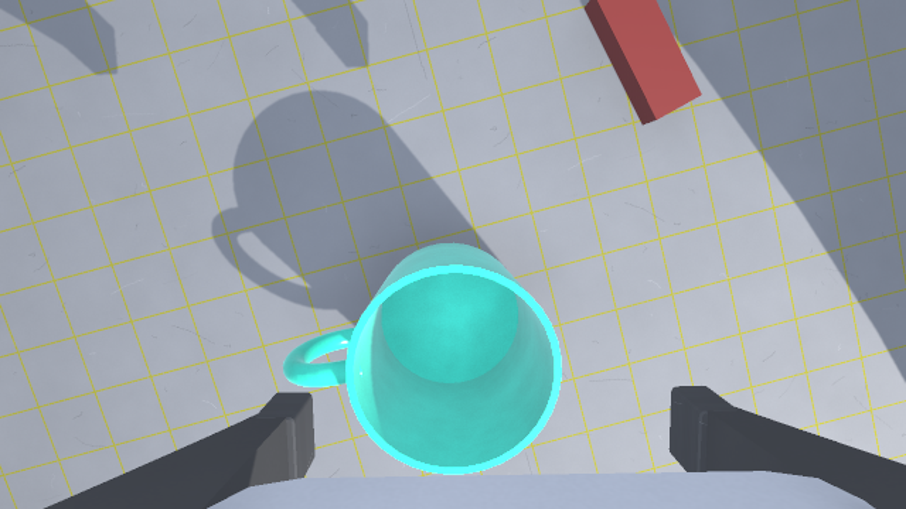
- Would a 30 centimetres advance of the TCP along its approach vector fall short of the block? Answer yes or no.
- No
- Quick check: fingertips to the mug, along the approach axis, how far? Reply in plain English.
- In the gripper's forward direction, the gap from the tips to the mug measures 16 centimetres.
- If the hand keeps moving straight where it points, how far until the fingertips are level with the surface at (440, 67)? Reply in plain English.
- The fingertips would draw level with the surface at (440, 67) after a forward move of 16 centimetres.
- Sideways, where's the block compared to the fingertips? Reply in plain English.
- With respect to the gripper tips, the lateral displacement of the block is 9 centimetres right.
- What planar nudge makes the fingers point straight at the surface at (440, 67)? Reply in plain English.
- In the plane at right angles to the fingers, the tool must move to align with the surface at (440, 67) by 2 centimetres left and 13 centimetres up.
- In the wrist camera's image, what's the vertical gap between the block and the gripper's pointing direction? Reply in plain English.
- The TCP, moving up or down in the tool frame to center on the block, needs to go 13 centimetres up.
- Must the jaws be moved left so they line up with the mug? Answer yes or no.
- Yes
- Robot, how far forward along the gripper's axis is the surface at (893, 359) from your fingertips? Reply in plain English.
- The fingertips would draw level with the surface at (893, 359) after a forward move of 17 centimetres.
